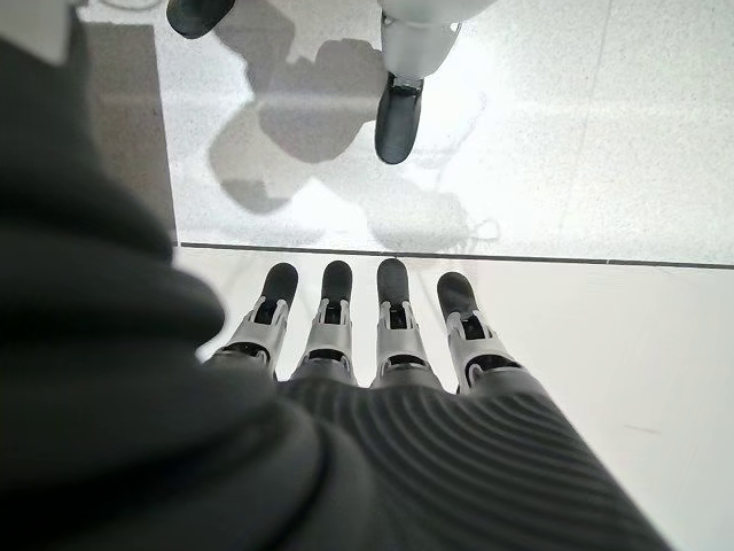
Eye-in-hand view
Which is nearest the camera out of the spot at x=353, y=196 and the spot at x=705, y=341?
The spot at x=705, y=341
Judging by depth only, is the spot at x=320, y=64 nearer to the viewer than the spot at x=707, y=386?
No
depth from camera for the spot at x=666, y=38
51.1 centimetres
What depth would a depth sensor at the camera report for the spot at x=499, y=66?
53.6 centimetres
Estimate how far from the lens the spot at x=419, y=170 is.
59.1 centimetres
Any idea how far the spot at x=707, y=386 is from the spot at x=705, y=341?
8.7 centimetres
